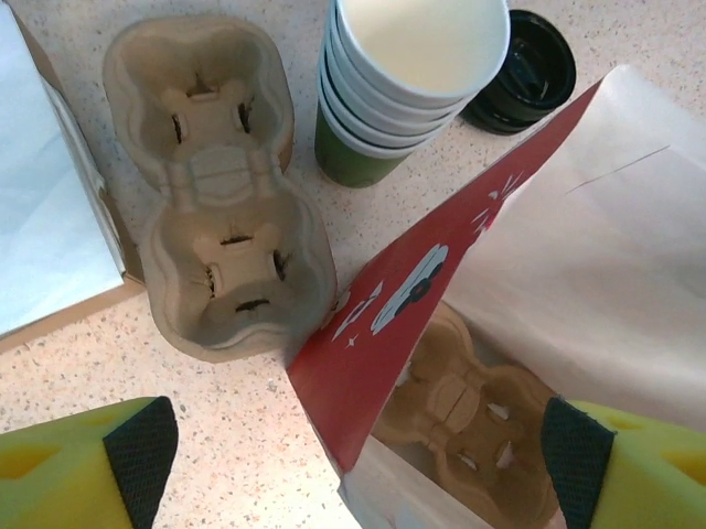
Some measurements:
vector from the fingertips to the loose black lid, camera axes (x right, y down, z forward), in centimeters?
(14.6, -19.9, 27.3)

